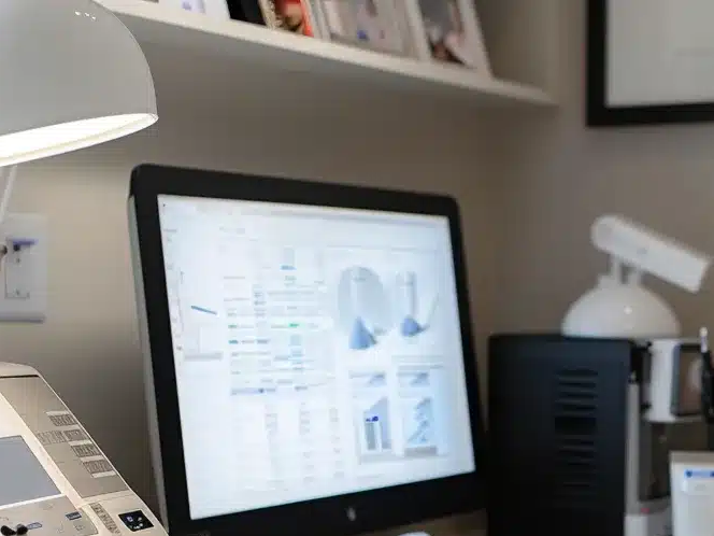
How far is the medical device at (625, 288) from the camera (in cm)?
219.5
